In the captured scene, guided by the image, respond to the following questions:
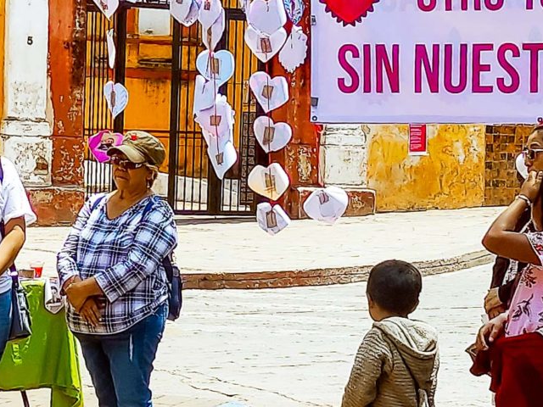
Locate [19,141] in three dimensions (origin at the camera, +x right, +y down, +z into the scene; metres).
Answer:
(-3.13, -0.78, 16.22)

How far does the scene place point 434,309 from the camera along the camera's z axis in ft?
36.7

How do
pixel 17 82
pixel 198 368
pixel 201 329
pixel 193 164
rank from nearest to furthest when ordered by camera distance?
1. pixel 198 368
2. pixel 201 329
3. pixel 17 82
4. pixel 193 164

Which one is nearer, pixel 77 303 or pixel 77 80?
pixel 77 303

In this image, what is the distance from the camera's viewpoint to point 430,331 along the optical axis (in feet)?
14.7

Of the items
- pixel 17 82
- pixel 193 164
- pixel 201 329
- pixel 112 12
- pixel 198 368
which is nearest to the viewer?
pixel 112 12

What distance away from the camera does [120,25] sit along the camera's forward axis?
46.5 ft

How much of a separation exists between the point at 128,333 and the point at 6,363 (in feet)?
3.68

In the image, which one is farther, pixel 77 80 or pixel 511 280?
pixel 77 80

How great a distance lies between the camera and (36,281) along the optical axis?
6.20 metres

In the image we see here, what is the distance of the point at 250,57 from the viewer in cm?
1803

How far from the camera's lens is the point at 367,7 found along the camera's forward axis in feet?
14.3

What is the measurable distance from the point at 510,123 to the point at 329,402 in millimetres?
3414

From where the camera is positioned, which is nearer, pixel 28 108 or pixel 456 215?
pixel 28 108

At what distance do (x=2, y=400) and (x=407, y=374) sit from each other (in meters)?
3.36

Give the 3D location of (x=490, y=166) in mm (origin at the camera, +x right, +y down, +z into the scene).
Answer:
(3495, -589, 21015)

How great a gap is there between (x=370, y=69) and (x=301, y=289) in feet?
28.3

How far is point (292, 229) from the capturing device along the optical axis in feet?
55.6

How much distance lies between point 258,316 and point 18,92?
6488 mm

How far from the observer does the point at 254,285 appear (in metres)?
13.0

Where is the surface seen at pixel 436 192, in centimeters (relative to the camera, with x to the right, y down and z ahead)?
(251, -16, 2000)

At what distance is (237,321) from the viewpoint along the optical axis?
34.8 ft

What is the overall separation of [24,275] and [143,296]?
85.6 inches
